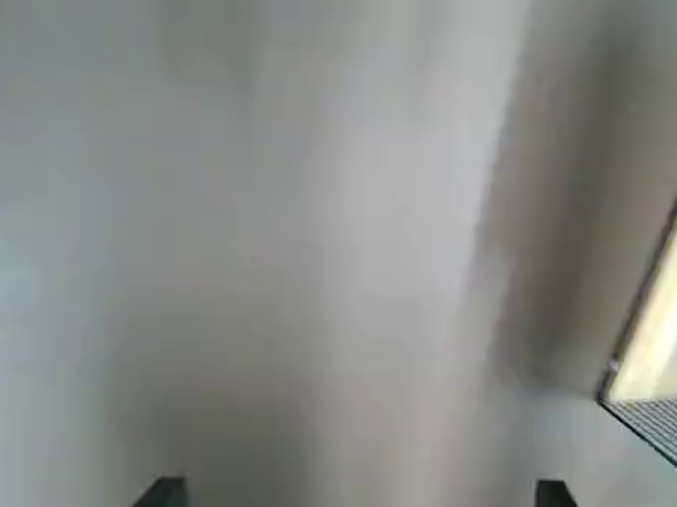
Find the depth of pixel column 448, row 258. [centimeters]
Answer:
44 cm
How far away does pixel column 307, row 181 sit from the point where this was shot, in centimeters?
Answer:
38 cm
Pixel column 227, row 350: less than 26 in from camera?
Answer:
yes
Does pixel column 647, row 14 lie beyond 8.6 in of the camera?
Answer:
yes
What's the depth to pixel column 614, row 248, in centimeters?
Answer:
49 cm
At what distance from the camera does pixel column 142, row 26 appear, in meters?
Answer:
0.32 m
